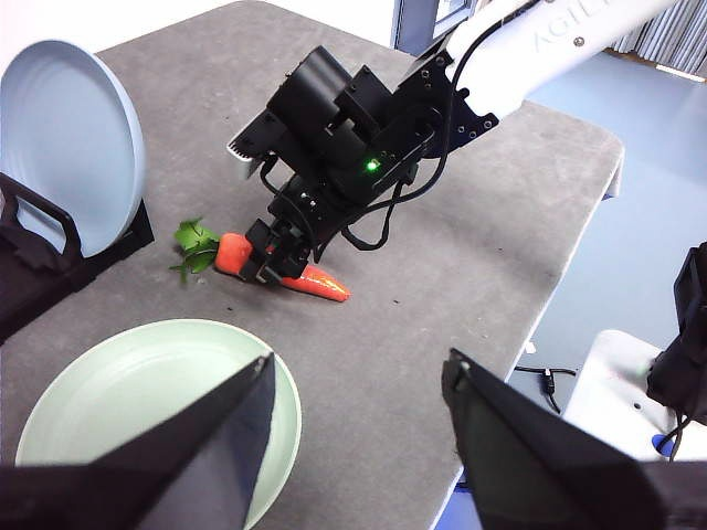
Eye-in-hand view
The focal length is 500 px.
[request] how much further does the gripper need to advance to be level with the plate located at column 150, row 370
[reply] Around 26.2 cm forward.
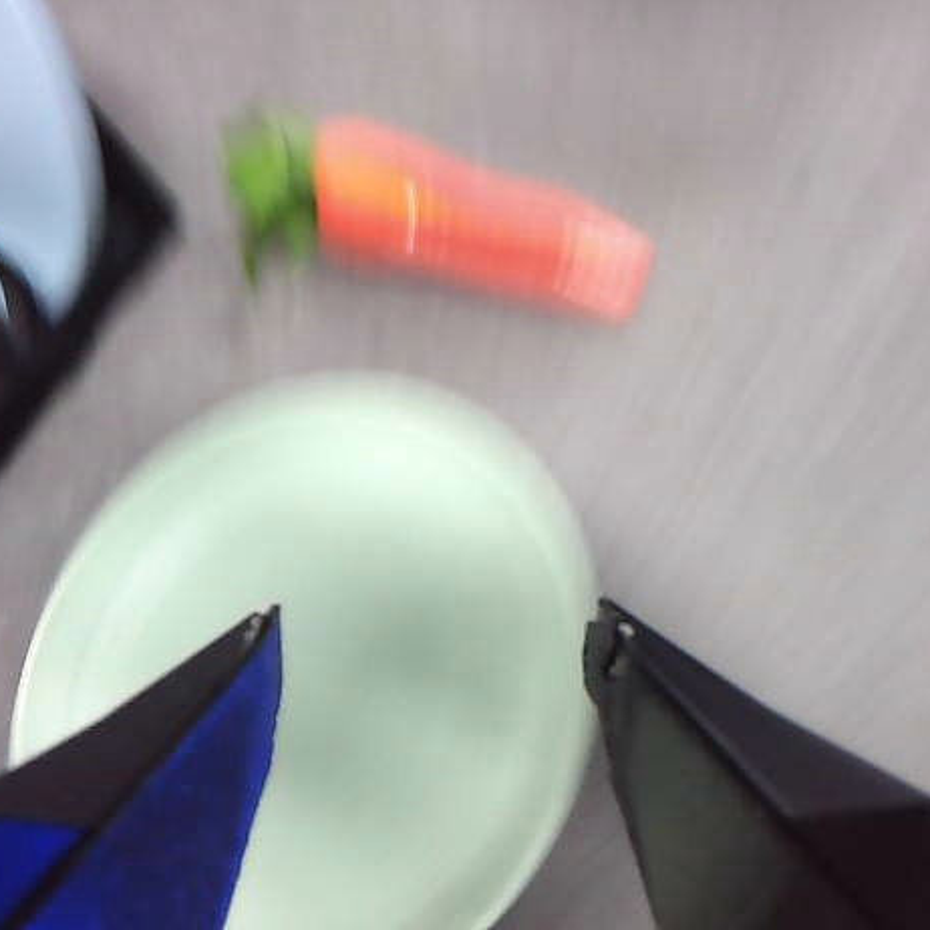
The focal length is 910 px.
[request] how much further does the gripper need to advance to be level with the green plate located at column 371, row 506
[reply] Around 20.8 cm forward.
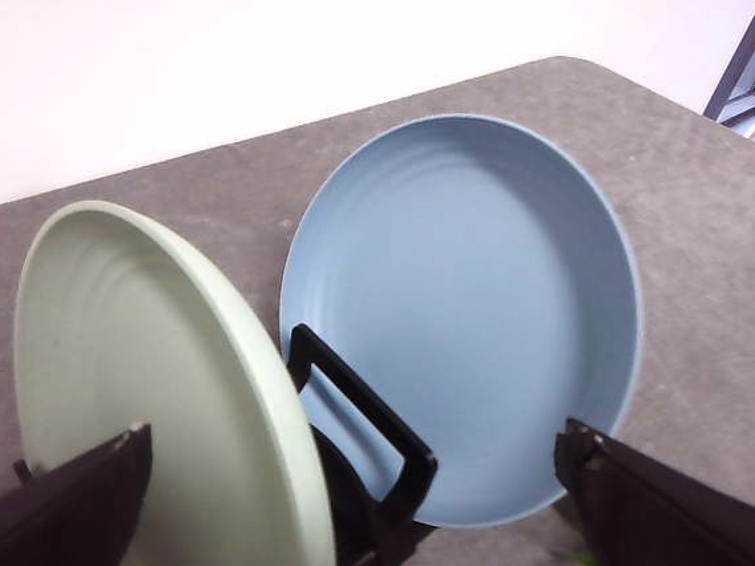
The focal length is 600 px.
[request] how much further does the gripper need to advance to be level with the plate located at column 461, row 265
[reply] Around 20.0 cm forward.
